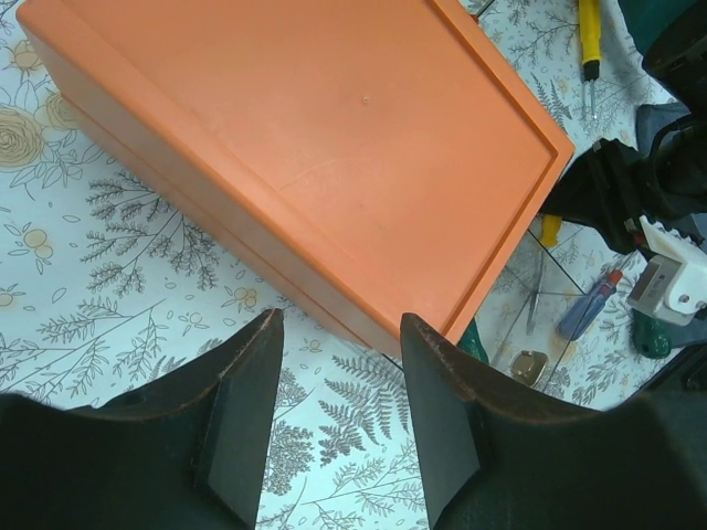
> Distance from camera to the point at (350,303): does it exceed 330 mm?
Nope.
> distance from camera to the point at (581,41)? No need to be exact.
About 47 cm.
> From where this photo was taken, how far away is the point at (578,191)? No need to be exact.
About 39 cm.
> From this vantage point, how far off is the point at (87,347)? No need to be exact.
About 29 cm.
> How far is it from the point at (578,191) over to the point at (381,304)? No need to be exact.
About 28 cm.
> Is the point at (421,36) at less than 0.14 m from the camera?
Nope.
